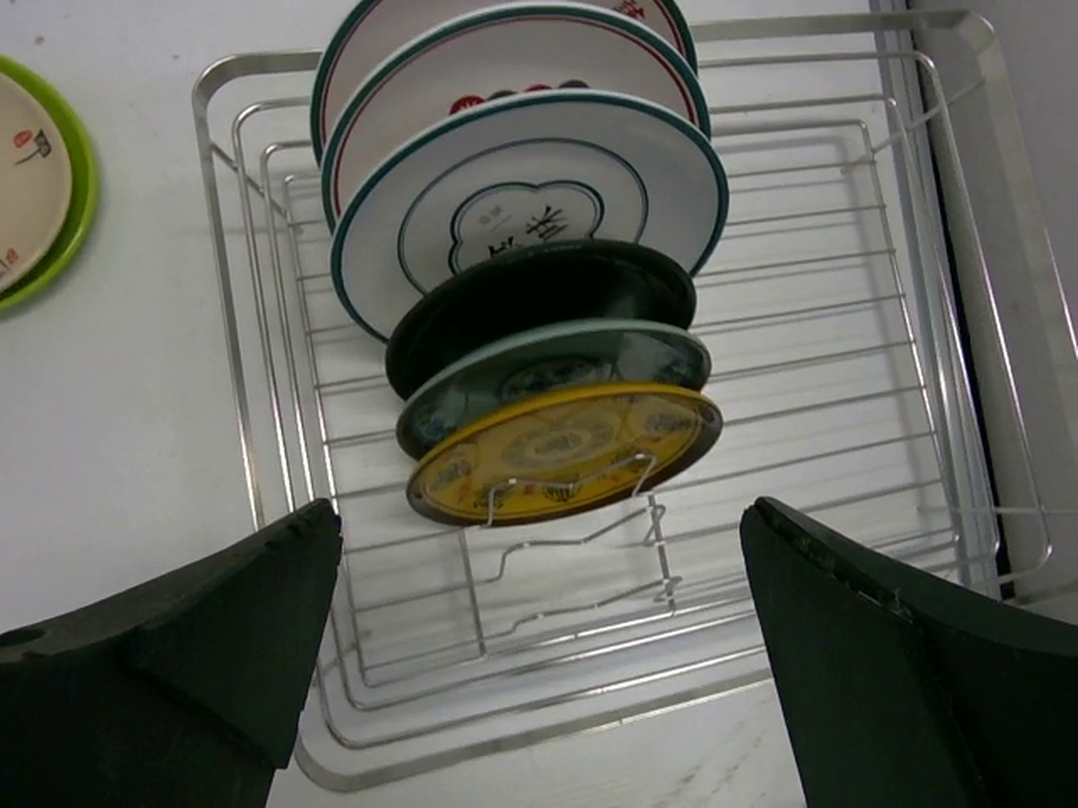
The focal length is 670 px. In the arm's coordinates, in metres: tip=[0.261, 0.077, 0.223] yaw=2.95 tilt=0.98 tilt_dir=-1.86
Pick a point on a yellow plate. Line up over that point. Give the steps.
Yellow plate: pixel (563, 453)
Going straight down, the gripper lands at: (488, 504)
Error right in the picture ≈ 0.034 m
Error up in the picture ≈ 0.024 m
Picture right, in the arm's axes = (cos(yaw), sin(yaw)) = (cos(2.95), sin(2.95)) = (-0.982, 0.190)
Picture up, in the arm's axes = (-sin(yaw), cos(yaw)) = (-0.190, -0.982)
Move = error right * picture right + error up * picture up = 0.034 * (-0.982, 0.190) + 0.024 * (-0.190, -0.982) = (-0.038, -0.017) m
Goal = tip + move = (0.261, 0.077) + (-0.038, -0.017) = (0.223, 0.060) m
Length of the move = sqrt((-0.038)^2 + (-0.017)^2) = 0.042 m
Lined up to begin with (within 0.02 m)? 0.042 >= 0.02, so no
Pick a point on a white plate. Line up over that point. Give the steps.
White plate: pixel (544, 167)
Going straight down, the gripper lands at: (488, 504)
Error right in the picture ≈ 0.017 m
Error up in the picture ≈ 0.137 m
Picture right, in the arm's axes = (cos(yaw), sin(yaw)) = (cos(2.95), sin(2.95)) = (-0.982, 0.190)
Picture up, in the arm's axes = (-sin(yaw), cos(yaw)) = (-0.190, -0.982)
Move = error right * picture right + error up * picture up = 0.017 * (-0.982, 0.190) + 0.137 * (-0.190, -0.982) = (-0.043, -0.131) m
Goal = tip + move = (0.261, 0.077) + (-0.043, -0.131) = (0.218, -0.054) m
Length of the move = sqrt((-0.043)^2 + (-0.131)^2) = 0.138 m
Lined up to begin with (within 0.02 m)? 0.138 >= 0.02, so no
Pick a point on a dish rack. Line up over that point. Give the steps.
Dish rack: pixel (477, 640)
Going straight down, the gripper lands at: (488, 504)
Error right in the picture ≈ -0.004 m
Error up in the picture ≈ -0.076 m
Picture right, in the arm's axes = (cos(yaw), sin(yaw)) = (cos(2.95), sin(2.95)) = (-0.982, 0.190)
Picture up, in the arm's axes = (-sin(yaw), cos(yaw)) = (-0.190, -0.982)
Move = error right * picture right + error up * picture up = -0.004 * (-0.982, 0.190) + (-0.076) * (-0.190, -0.982) = (0.018, 0.074) m
Goal = tip + move = (0.261, 0.077) + (0.018, 0.074) = (0.279, 0.151) m
Length of the move = sqrt(0.018^2 + 0.074^2) = 0.076 m
Lined up to begin with (within 0.02 m)? 0.076 >= 0.02, so no
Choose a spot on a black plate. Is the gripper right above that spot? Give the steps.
Black plate: pixel (560, 281)
Going straight down, the gripper lands at: (488, 504)
Error right in the picture ≈ 0.023 m
Error up in the picture ≈ 0.088 m
Picture right, in the arm's axes = (cos(yaw), sin(yaw)) = (cos(2.95), sin(2.95)) = (-0.982, 0.190)
Picture up, in the arm's axes = (-sin(yaw), cos(yaw)) = (-0.190, -0.982)
Move = error right * picture right + error up * picture up = 0.023 * (-0.982, 0.190) + 0.088 * (-0.190, -0.982) = (-0.039, -0.082) m
Goal = tip + move = (0.261, 0.077) + (-0.039, -0.082) = (0.222, -0.005) m
Length of the move = sqrt((-0.039)^2 + (-0.082)^2) = 0.091 m
Lined up (within 0.02 m)? 0.091 >= 0.02, so no
